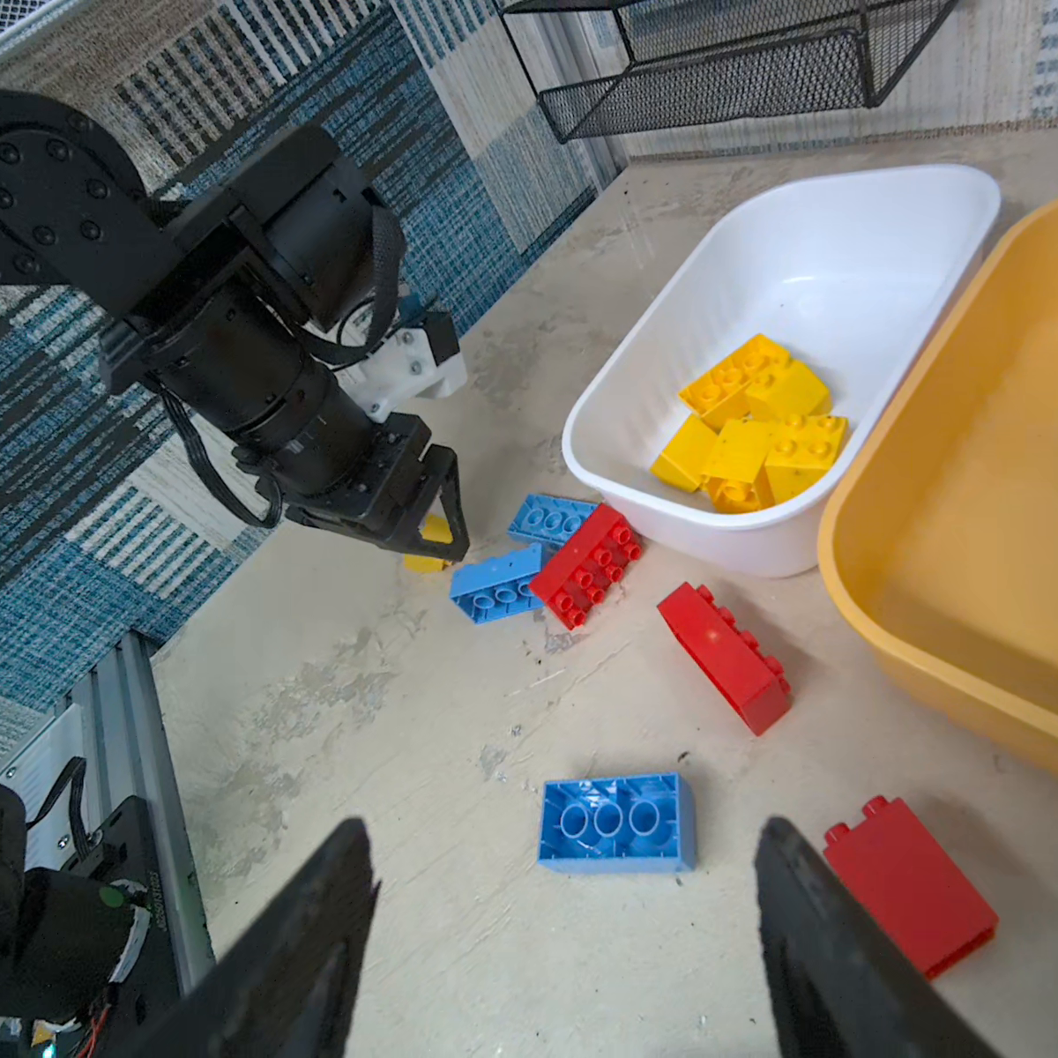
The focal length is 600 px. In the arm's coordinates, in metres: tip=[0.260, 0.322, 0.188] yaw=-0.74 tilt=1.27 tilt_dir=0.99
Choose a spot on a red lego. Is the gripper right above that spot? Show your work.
Red lego: pixel (910, 897)
Where the gripper would land: (789, 1017)
Error right in the image ≈ 0.050 m
Error up in the image ≈ 0.023 m
Image right, in the arm's axes = (cos(yaw), sin(yaw)) = (cos(-0.74), sin(-0.74)) = (0.738, -0.674)
Image up, in the arm's axes = (-sin(yaw), cos(yaw)) = (0.674, 0.738)
Move = error right × image right + error up × image up = 0.050 × (0.738, -0.674) + 0.023 × (0.674, 0.738) = (0.052, -0.017) m
Goal = tip + move = (0.260, 0.322) + (0.052, -0.017) = (0.312, 0.305) m
Distance to move = √(0.052² + (-0.017)²) = 0.055 m
Lined up (within 0.02 m)? 0.055 ≥ 0.02, so no
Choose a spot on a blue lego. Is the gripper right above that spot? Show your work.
Blue lego: pixel (616, 825)
Where the gripper would land: (789, 1017)
Error right in the image ≈ -0.057 m
Error up in the image ≈ 0.063 m
Image right, in the arm's axes = (cos(yaw), sin(yaw)) = (cos(-0.74), sin(-0.74)) = (0.738, -0.674)
Image up, in the arm's axes = (-sin(yaw), cos(yaw)) = (0.674, 0.738)
Move = error right × image right + error up × image up = -0.057 × (0.738, -0.674) + 0.063 × (0.674, 0.738) = (0.000, 0.085) m
Goal = tip + move = (0.260, 0.322) + (0.000, 0.085) = (0.260, 0.407) m
Distance to move = √(0.000² + 0.085²) = 0.085 m
Lined up (within 0.02 m)? 0.085 ≥ 0.02, so no
